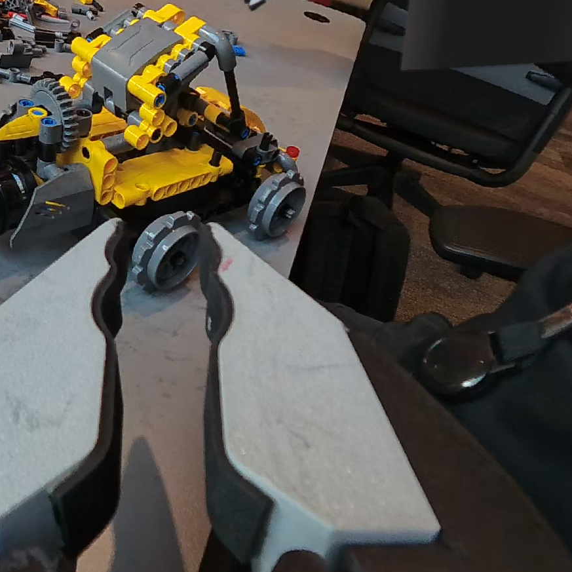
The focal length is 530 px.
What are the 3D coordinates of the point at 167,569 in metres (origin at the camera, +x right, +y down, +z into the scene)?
(-0.037, 0.084, 0.154)

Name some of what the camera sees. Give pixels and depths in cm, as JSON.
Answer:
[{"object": "yellow model vehicle", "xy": [123, 145], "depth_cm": 21.4}]

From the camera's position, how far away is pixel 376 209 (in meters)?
0.864

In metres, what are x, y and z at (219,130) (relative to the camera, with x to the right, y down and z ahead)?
(-0.037, -0.081, 0.269)

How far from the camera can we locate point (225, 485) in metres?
0.072

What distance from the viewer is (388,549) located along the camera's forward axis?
67 mm

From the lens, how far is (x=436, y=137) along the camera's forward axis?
52.30 inches

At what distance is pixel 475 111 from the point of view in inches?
51.01

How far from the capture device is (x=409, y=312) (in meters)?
1.481

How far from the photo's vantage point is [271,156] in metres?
0.292

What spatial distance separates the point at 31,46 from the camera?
36.1cm
